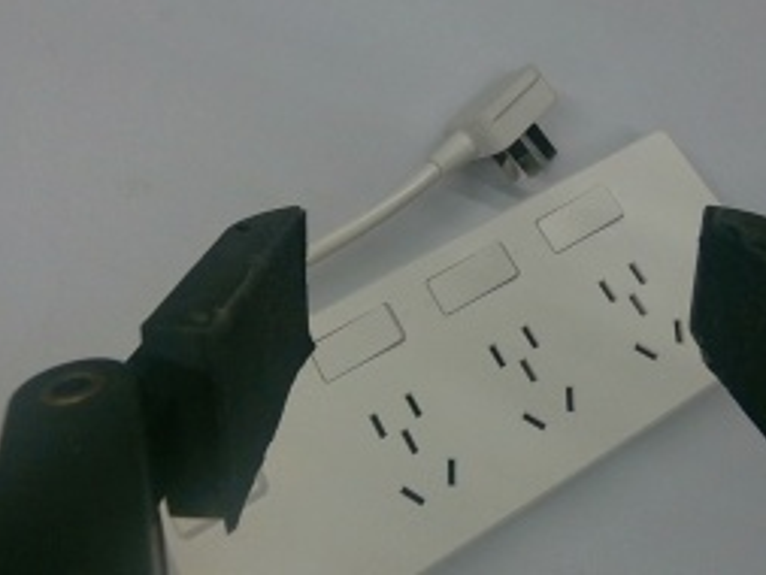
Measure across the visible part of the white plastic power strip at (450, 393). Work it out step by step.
Real size ≈ 8.2 cm
Opposite edges: (382, 282), (520, 506)
Apparent size = sqrt((520 - 382)^2 + (506 - 282)^2) = 263 px
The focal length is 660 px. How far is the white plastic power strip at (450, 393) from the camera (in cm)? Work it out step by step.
Distance from the camera = focal length * real size / apparent size = 660 * 8.2 / 263 = 20.6 cm
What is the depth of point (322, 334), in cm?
21.3
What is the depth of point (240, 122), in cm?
26.7
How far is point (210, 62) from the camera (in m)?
0.276
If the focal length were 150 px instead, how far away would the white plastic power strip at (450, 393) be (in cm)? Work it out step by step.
Distance from the camera = focal length * real size / apparent size = 150 * 8.2 / 263 = 4.7 cm
